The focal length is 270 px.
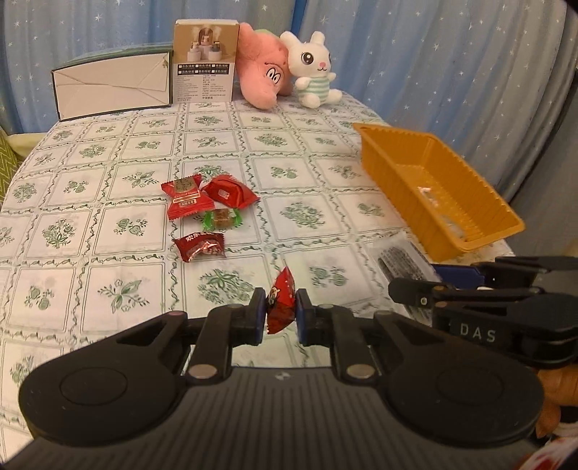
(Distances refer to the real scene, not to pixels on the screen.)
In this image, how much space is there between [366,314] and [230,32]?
21.35 inches

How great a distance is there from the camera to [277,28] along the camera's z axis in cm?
59.4

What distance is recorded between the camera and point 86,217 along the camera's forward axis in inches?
10.22

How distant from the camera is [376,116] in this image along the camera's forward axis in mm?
627

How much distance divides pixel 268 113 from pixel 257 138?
12.1cm

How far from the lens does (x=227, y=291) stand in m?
0.236

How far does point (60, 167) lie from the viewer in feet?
1.007

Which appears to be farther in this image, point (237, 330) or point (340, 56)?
point (340, 56)

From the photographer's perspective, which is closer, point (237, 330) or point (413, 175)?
point (237, 330)

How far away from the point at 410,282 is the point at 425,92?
0.905 m

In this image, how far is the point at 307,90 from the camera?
0.540 m

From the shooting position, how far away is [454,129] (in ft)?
2.947

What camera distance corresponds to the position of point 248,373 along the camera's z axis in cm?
6.0

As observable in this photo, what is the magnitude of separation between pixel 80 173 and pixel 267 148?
11.54 inches

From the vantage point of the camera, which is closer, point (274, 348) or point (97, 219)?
point (274, 348)

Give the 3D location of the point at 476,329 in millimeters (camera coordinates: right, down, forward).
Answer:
(89, 46, 93)

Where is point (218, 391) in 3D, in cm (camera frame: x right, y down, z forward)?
(-1.5, 3.8, 5.3)

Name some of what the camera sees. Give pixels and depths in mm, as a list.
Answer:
- red wrapped candy [281,302]: 133 mm
